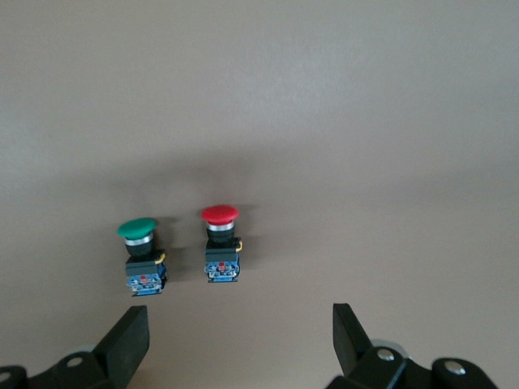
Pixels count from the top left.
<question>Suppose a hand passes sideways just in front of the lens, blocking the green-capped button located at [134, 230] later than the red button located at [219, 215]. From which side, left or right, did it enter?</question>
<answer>Right</answer>
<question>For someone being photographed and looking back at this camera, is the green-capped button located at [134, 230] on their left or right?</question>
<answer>Right</answer>
